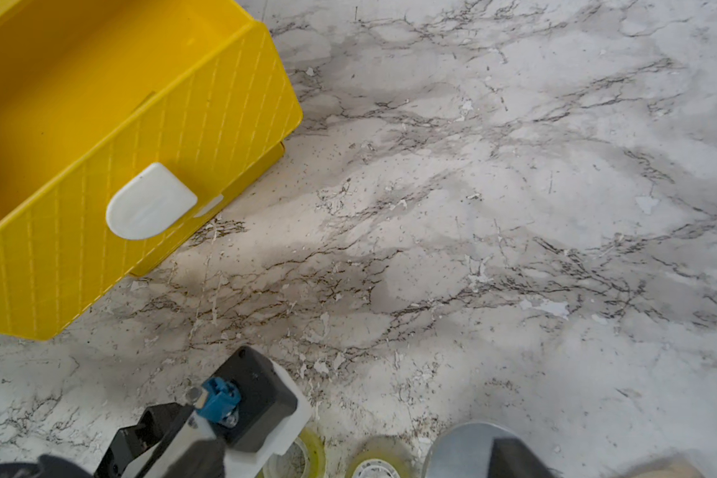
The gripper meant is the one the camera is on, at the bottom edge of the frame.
Distance from the fingertips to the yellow-green tape roll at (293, 471): 24 centimeters.
